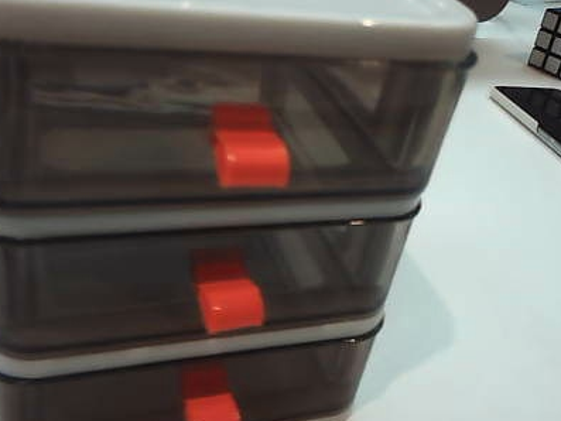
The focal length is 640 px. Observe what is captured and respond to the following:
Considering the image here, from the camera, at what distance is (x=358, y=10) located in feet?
0.545

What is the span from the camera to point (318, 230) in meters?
0.193

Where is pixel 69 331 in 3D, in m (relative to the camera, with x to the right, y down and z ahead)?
(-0.061, 0.035, 0.187)

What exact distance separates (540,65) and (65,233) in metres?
0.631

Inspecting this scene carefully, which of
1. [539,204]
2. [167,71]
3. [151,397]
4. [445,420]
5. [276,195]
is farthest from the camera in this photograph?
[539,204]

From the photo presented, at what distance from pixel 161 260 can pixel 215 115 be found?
0.155ft

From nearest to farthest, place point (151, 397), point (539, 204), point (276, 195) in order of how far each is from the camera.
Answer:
1. point (276, 195)
2. point (151, 397)
3. point (539, 204)

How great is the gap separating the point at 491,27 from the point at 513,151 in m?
0.375

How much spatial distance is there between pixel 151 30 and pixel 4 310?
0.089 metres

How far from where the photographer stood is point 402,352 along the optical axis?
0.957 feet

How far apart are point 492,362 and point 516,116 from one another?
32.3 cm

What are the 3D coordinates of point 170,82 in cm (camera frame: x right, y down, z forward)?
(-2.6, -3.0, 15.3)

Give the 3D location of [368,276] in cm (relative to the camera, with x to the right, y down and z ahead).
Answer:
(2.9, 2.2, 21.1)

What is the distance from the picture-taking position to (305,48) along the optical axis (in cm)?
15.8

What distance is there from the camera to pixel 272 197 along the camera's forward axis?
0.592ft

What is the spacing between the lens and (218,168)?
0.155m

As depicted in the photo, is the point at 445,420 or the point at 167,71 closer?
the point at 167,71

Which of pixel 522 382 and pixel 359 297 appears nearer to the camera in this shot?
pixel 359 297

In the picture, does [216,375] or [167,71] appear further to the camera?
[216,375]

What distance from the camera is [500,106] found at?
0.580m

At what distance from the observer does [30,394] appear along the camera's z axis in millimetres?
196

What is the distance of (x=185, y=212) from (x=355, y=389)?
113 millimetres

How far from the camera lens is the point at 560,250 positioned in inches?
15.19
